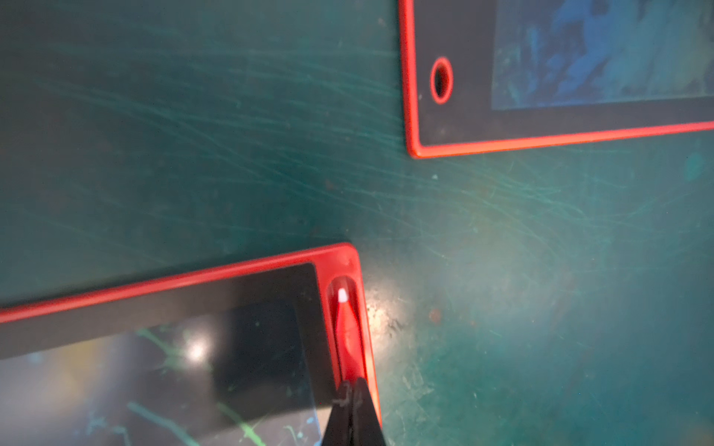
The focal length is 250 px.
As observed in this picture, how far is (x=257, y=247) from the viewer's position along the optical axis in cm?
8.0

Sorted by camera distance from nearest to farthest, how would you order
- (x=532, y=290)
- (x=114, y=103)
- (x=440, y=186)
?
(x=114, y=103), (x=440, y=186), (x=532, y=290)

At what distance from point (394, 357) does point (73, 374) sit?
106 millimetres

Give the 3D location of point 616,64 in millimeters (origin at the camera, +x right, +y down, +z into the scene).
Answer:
(96, -60, 91)

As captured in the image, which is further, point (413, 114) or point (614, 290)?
point (614, 290)

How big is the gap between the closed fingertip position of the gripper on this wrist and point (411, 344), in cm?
2.7

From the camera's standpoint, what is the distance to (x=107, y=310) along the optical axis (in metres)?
0.074

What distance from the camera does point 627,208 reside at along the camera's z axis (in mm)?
111

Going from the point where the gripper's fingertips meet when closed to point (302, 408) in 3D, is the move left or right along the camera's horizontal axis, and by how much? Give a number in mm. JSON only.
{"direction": "left", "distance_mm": 20}

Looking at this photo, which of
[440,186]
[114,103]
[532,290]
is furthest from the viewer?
[532,290]

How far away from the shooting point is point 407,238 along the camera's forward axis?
0.297ft

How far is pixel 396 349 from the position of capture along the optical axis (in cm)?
10.2

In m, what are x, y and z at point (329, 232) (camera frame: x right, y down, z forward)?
(-0.008, -0.002, 0.084)

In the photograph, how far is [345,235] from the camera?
0.280 ft

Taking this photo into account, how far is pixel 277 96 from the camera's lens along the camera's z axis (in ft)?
0.231

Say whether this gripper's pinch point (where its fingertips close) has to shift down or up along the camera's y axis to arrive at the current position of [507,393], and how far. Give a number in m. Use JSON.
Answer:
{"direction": "down", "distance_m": 0.021}

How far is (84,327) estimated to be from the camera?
0.073 metres

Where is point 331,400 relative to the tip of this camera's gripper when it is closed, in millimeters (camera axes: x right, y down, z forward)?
(-9, 9, 4)

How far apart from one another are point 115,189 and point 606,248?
7.39 inches

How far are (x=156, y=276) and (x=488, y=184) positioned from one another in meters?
0.114

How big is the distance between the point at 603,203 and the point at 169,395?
0.184 metres

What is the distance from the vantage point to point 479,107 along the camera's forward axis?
8.3cm

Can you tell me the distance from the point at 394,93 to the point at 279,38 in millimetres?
36

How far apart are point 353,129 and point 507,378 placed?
0.426 ft

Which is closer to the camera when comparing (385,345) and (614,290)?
(385,345)

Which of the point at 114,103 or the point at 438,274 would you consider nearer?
the point at 114,103

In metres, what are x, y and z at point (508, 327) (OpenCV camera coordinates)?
(0.070, 0.038, 0.113)
